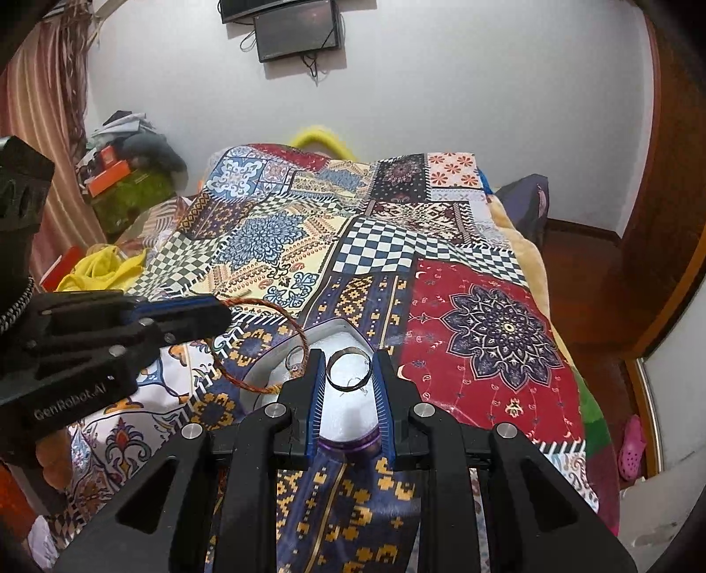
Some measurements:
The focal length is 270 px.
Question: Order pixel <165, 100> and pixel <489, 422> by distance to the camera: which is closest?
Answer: Pixel <489, 422>

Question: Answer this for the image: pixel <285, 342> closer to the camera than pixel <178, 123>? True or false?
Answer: True

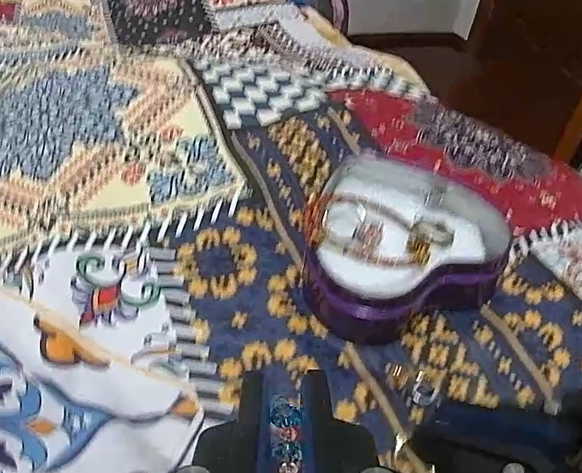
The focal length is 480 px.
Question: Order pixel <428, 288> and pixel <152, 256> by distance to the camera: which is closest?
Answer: Pixel <428, 288>

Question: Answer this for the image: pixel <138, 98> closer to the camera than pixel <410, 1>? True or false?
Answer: True

